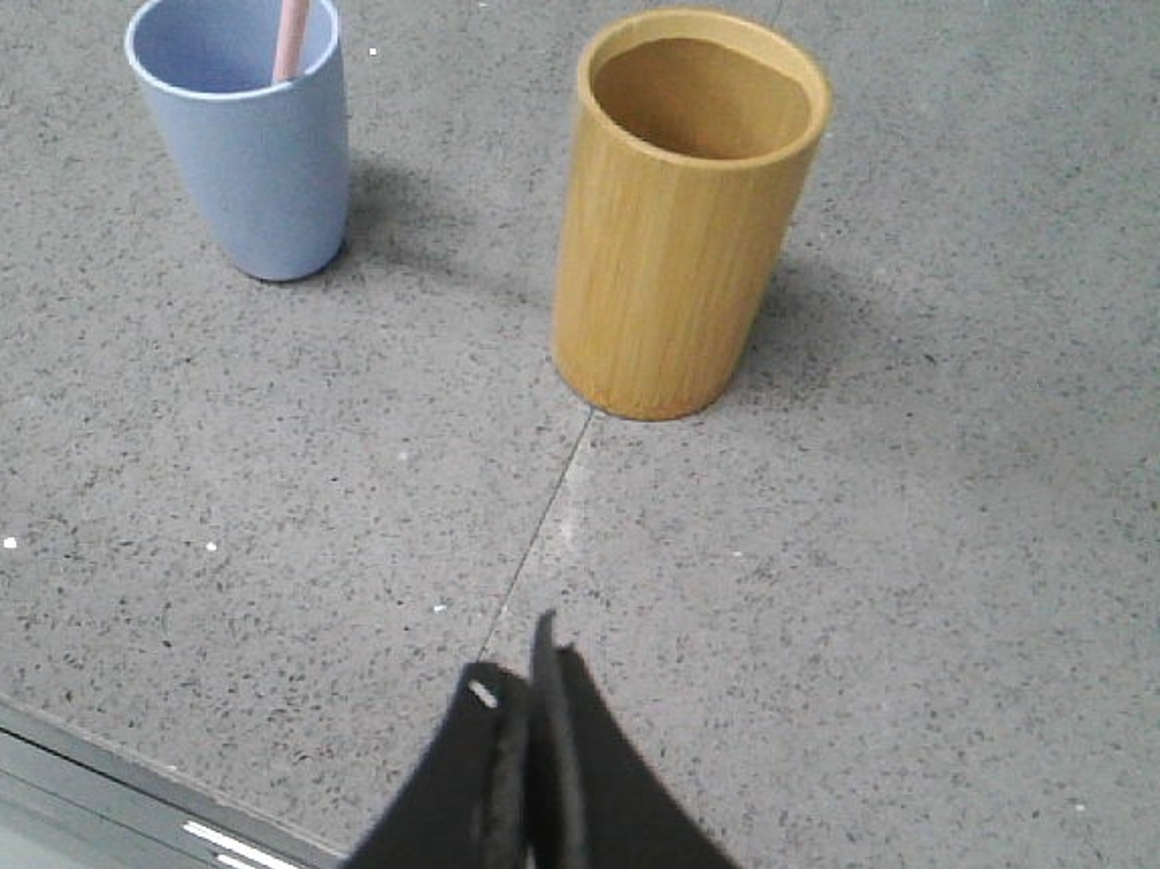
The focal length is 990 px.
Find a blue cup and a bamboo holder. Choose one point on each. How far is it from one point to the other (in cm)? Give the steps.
Blue cup: pixel (255, 146), depth ~ 36.7 cm
Bamboo holder: pixel (704, 110), depth ~ 36.6 cm
Offset in the image plane ~ 16.5 cm
Depth offset = 36.7 - 36.6 = 0.1 cm
Straight-line distance = sqrt(offset in the image plane**2 + depth offset**2) = sqrt(16.5**2 + 0.1**2) = 16.5 cm
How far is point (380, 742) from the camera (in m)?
0.331
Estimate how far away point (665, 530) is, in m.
0.379
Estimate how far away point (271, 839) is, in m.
0.331
